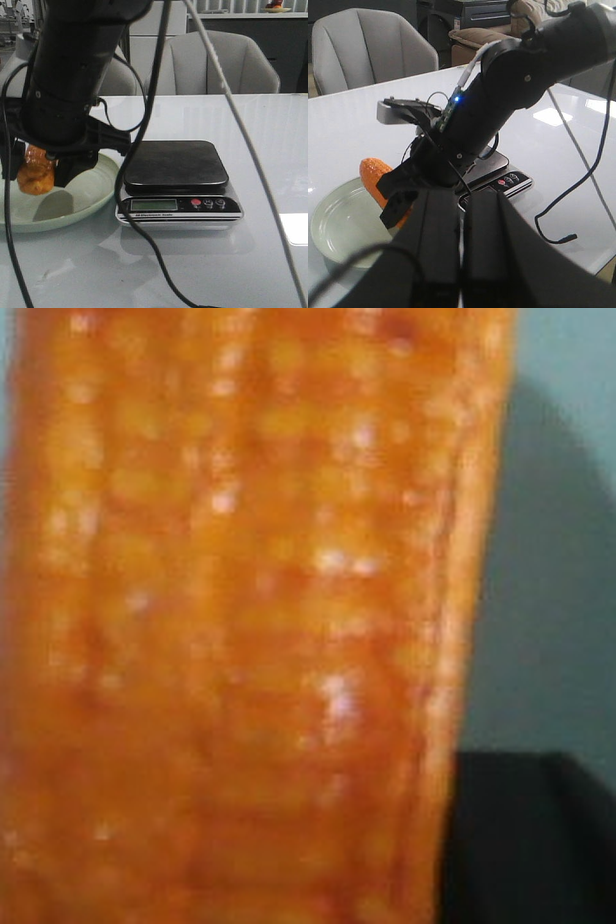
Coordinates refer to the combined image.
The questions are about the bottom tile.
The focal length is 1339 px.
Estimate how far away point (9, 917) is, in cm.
9.2
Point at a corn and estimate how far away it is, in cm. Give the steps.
Location: (238, 565)
Edges: (1, 512), (480, 551)
Apparent size = √((480 - 1)² + (551 - 512)²) = 481 px
Actual size ≈ 3.3 cm
Depth = focal length · actual size / apparent size = 1339 · 3.3 / 481 = 9.2 cm
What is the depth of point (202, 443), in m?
0.088
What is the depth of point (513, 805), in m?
0.104
